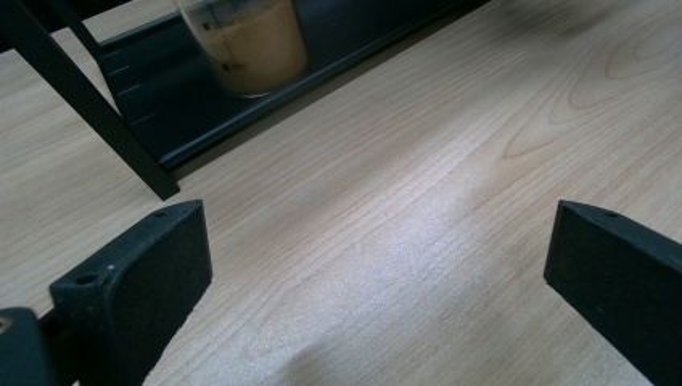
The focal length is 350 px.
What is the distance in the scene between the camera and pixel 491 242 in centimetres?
16.2

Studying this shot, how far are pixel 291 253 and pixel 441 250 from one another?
7.5 centimetres

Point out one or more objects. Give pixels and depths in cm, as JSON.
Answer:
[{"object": "open jar", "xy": [248, 44], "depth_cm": 23.3}]

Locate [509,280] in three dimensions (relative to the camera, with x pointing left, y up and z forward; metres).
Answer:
(-0.072, -0.037, 0.149)

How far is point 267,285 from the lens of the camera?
17.4 centimetres

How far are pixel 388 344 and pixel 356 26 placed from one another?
256 millimetres

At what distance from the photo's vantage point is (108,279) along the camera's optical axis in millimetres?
63

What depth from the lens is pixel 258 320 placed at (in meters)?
0.163

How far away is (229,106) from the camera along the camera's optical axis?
0.842 feet

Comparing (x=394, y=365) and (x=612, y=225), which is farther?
(x=394, y=365)

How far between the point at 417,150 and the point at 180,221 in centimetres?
15.7

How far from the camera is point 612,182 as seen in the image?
0.167 metres

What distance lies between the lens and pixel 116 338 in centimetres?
6.2

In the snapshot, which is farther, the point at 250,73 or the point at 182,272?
the point at 250,73

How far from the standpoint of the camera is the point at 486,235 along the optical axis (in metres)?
0.164

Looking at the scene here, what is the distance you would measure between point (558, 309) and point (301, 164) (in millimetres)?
155

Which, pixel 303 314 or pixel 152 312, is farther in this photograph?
pixel 303 314

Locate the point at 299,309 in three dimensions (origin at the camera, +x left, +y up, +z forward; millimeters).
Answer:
(19, -54, 162)
